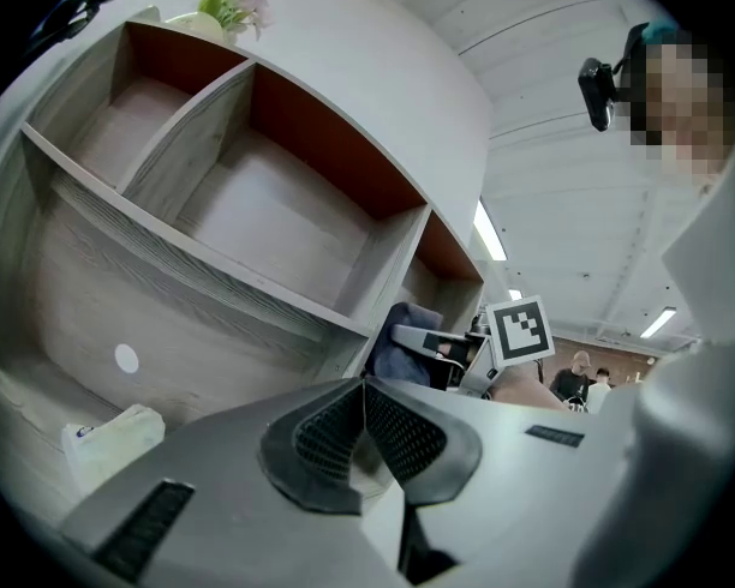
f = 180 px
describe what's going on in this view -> A fisheye wrist view shows a gripper in front of a wood-grain shelf unit with several compartments, most of them empty. A second gripper is by a bluish cloth in one of the compartments. On the right, there's a person up close with a blurred face, and more people in the background of a room with a white ceiling.
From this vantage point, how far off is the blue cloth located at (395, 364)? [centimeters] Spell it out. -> Twenty-two centimetres
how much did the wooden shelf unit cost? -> Can't tell the shelf's price from the photo.
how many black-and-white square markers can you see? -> There's one, on a white square plate near the other gripper.
